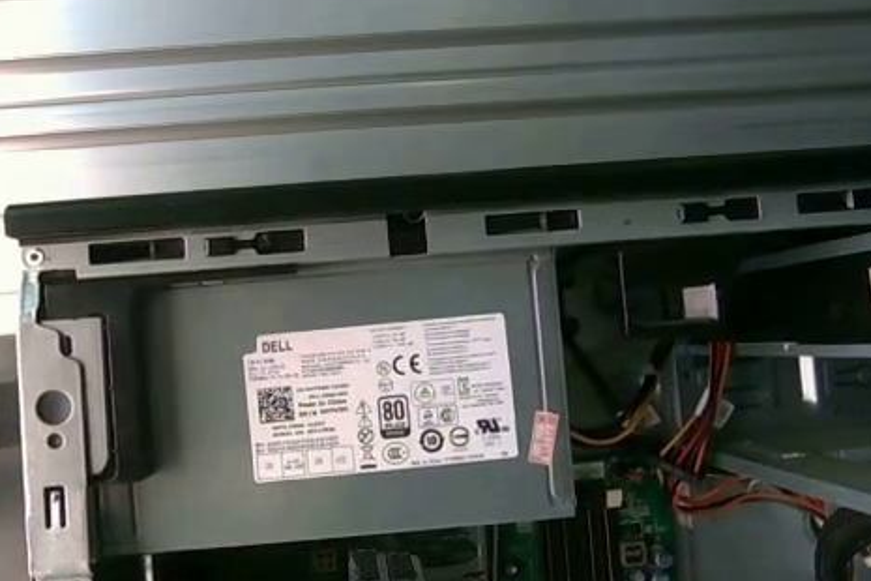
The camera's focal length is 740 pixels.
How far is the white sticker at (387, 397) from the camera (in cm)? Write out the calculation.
True size: about 7.6 cm
Endpoints: (249, 410), (510, 386)
Apparent size = sqrt((510 - 249)^2 + (410 - 386)^2) = 262 px
Distance from the camera = focal length * true size / apparent size = 740 * 7.6 / 262 = 21.5 cm
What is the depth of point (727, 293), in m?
0.221
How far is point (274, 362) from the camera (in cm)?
21.6
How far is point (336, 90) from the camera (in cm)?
37.9
